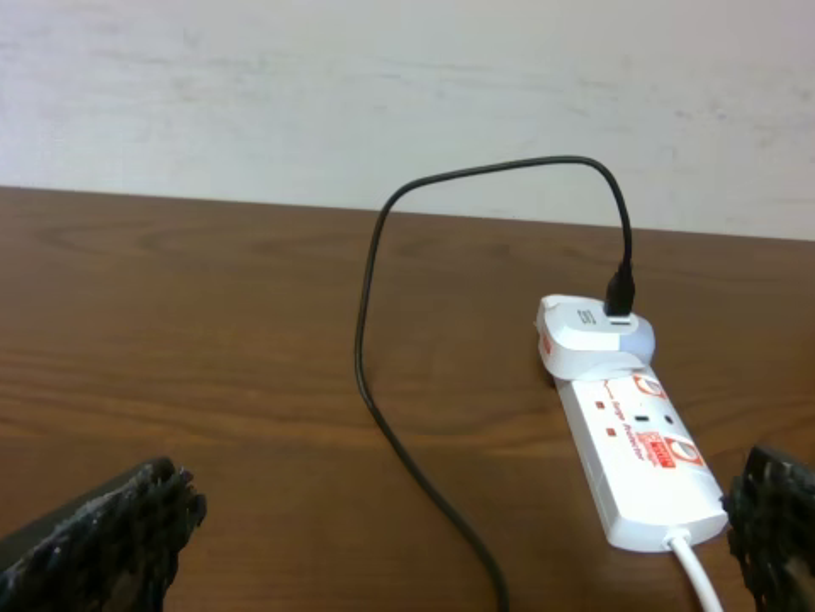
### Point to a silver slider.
Not in the image.

